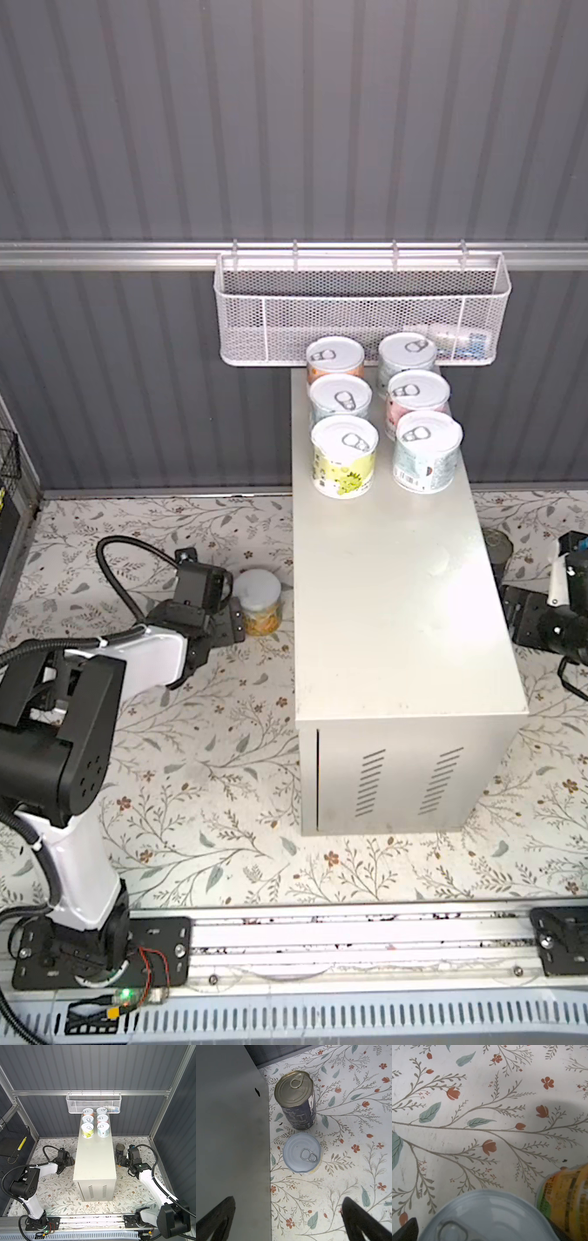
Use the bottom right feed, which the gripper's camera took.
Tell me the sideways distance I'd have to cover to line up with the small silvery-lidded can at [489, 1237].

Right by 0.6 centimeters.

